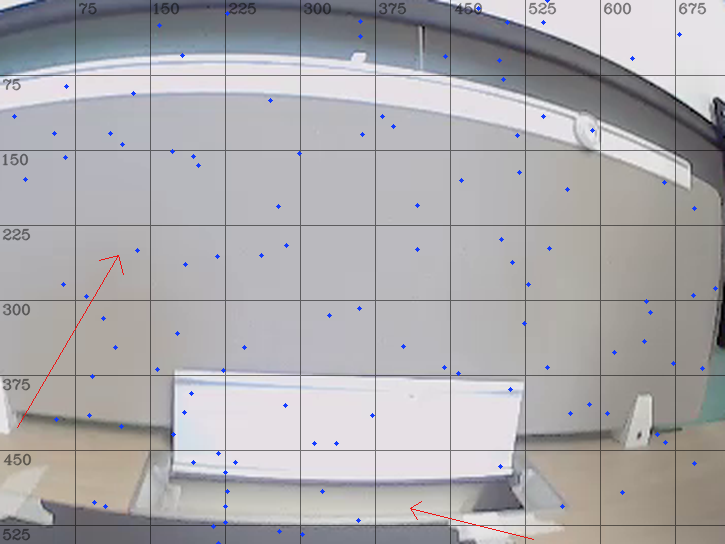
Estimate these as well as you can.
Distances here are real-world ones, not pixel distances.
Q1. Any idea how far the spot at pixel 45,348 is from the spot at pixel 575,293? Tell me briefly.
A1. Estimated: 0.504 m.

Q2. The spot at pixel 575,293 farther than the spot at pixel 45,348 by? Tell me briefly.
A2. About 0.078 m.

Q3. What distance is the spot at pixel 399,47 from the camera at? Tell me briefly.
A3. I'd estimate 0.537 m.

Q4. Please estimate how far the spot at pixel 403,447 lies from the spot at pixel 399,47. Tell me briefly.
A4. Roughly 0.390 m in a straight line.

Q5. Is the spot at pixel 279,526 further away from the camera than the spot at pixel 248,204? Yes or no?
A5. no

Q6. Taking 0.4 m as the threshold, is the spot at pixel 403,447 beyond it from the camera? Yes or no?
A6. yes

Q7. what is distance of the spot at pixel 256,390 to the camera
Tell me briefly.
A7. Looks like 0.471 m.

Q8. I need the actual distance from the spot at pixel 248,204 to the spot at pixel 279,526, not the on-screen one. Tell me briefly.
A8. About 0.255 m apart.

